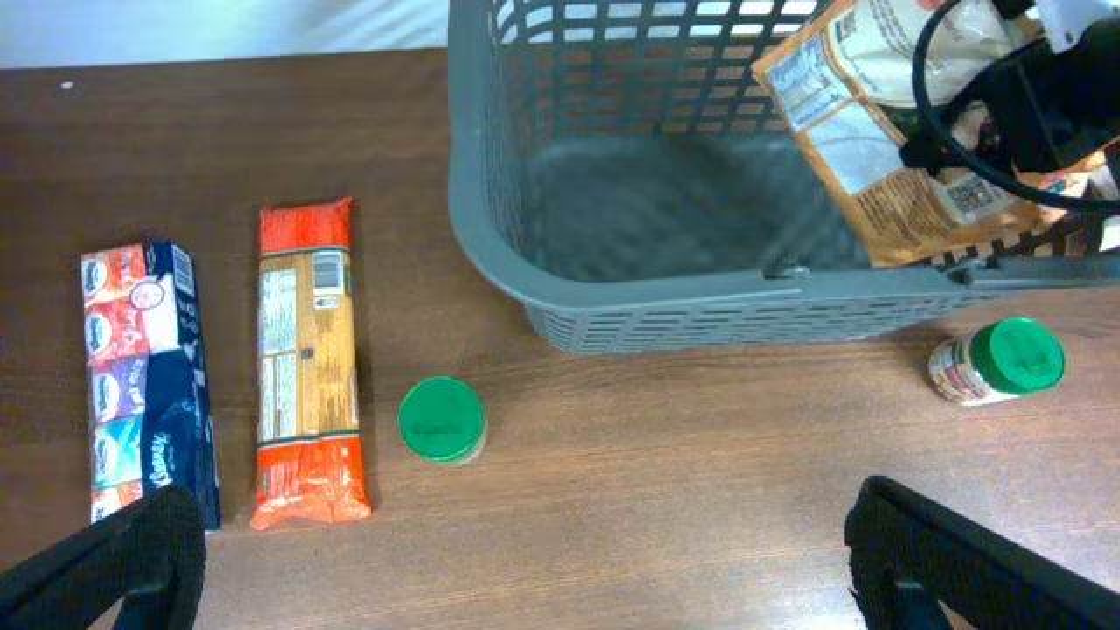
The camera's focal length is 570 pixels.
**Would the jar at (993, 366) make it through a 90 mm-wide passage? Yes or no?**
Yes

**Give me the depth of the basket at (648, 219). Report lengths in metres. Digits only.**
0.571

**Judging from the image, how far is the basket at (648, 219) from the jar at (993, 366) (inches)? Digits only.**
12.9

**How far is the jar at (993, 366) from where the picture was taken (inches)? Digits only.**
19.1

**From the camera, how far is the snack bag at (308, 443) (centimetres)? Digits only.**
48.7

